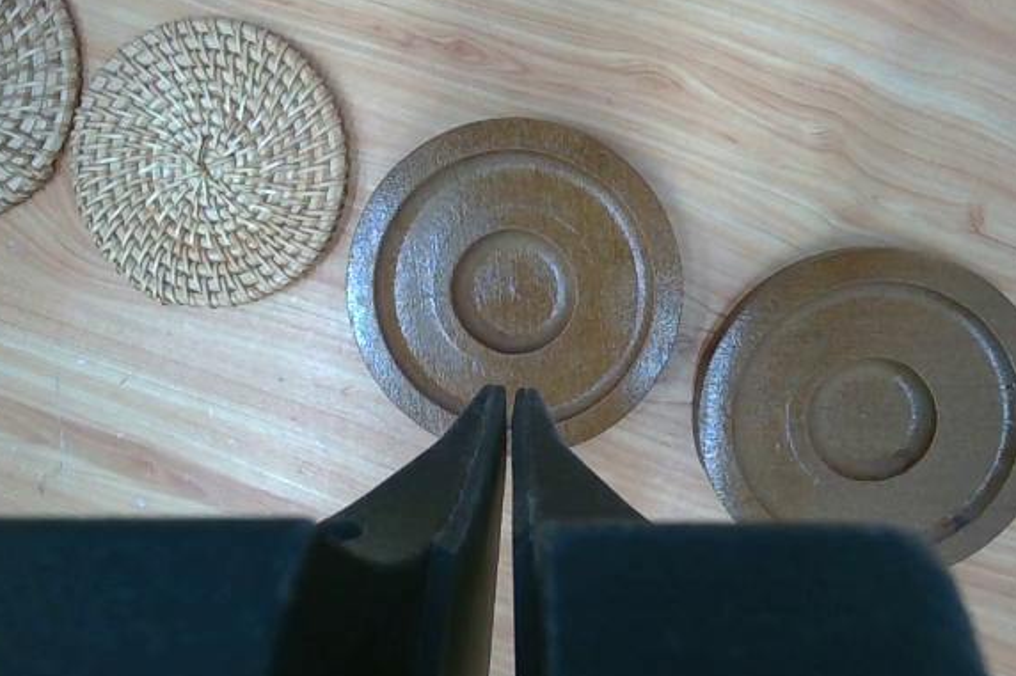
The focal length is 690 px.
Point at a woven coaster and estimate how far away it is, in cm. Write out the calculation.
Pixel: (210, 141)
Endpoints: (209, 20), (209, 306)
Size in the image = 306 - 20 = 286 px
True size: about 9.6 cm
Depth = focal length * true size / size in the image = 690 * 9.6 / 286 = 23.2 cm
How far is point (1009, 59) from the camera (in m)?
0.212
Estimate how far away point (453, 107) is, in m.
0.229
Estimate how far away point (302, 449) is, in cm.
24.7
